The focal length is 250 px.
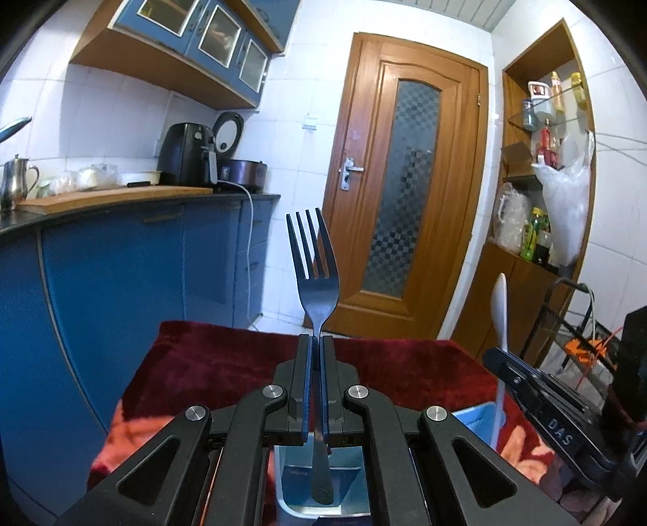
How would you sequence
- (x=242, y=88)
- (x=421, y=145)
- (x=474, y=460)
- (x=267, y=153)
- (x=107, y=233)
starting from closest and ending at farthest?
(x=474, y=460) < (x=107, y=233) < (x=242, y=88) < (x=421, y=145) < (x=267, y=153)

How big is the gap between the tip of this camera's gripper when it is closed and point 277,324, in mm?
1518

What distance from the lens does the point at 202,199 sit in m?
0.715

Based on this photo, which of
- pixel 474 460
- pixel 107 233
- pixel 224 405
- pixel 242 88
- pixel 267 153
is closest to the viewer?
pixel 474 460

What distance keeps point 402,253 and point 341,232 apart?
14.47 inches

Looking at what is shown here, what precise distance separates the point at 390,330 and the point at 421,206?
0.768 m

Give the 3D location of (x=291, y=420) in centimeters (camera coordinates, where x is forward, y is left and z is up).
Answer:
(6.7, 0.8, -4.4)

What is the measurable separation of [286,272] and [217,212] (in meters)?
0.727

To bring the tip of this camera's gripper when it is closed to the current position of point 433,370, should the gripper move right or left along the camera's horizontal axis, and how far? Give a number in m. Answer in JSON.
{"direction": "right", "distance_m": 0.201}

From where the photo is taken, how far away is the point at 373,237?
1.350m

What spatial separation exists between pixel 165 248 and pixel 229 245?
403 millimetres

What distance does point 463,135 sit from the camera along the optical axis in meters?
1.070

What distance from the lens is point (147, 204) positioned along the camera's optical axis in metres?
0.501

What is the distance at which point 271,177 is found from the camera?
1.359m

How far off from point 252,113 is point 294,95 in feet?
0.919

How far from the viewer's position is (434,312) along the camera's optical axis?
4.602ft

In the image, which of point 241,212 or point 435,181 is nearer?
point 241,212

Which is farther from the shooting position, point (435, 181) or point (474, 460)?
point (435, 181)

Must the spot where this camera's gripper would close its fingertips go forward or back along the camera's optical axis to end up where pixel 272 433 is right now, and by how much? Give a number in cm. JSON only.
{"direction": "back", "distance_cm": 6.8}

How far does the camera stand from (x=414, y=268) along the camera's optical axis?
1360 mm

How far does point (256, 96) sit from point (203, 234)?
3.187ft

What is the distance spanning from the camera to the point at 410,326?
145.4 centimetres

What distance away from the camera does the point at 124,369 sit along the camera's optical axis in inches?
19.53

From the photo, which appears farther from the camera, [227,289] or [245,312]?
[245,312]

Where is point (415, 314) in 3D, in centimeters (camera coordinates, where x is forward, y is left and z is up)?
(143.0, -59.1, -22.8)

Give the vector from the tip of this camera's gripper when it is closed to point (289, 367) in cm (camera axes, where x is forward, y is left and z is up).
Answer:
(-3.5, 1.1, -0.2)

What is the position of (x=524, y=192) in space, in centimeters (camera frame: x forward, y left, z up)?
(86.0, -101.6, 41.4)
